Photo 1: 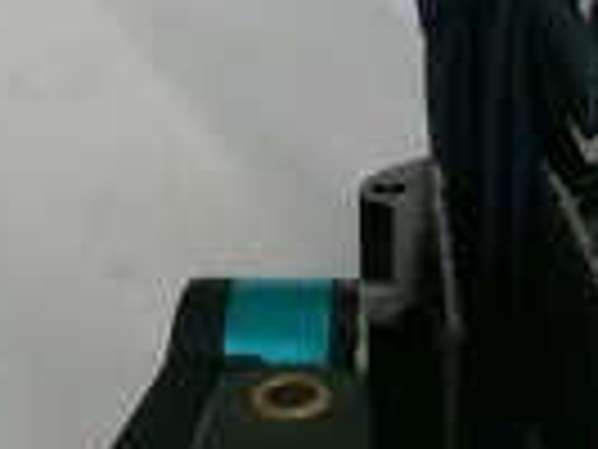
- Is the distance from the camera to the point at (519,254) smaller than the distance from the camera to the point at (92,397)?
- yes
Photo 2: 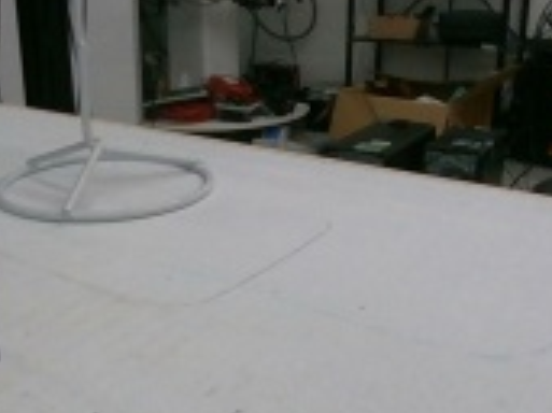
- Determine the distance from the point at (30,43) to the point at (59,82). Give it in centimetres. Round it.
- 9 cm
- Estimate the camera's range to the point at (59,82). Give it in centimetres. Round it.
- 132 cm
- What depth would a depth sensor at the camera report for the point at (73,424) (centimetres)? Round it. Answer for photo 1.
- 18 cm
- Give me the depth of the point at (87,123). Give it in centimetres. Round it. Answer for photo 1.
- 21 cm
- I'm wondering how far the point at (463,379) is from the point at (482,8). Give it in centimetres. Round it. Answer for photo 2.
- 306 cm
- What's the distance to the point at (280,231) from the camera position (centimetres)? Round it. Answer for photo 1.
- 19 cm
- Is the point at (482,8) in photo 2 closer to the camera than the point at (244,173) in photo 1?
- no
